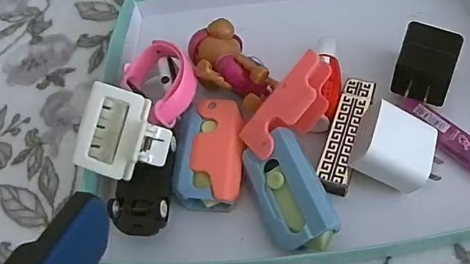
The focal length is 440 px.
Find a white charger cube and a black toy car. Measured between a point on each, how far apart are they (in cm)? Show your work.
White charger cube: at (396, 146), depth ≈ 23.9 cm
Black toy car: at (142, 206), depth ≈ 23.6 cm
Difference across the image ≈ 14.9 cm
Depth difference = 23.9 - 23.6 = 0.3 cm
Total distance = √(difference across the image² + depth difference²) = √(14.9² + 0.3²) = 14.9 cm
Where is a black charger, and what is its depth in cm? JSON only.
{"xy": [425, 60], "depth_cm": 27.9}
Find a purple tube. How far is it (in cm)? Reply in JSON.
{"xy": [460, 140], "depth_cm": 26.4}
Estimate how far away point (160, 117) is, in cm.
25.5
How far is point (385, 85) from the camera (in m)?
0.31
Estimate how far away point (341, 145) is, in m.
0.26
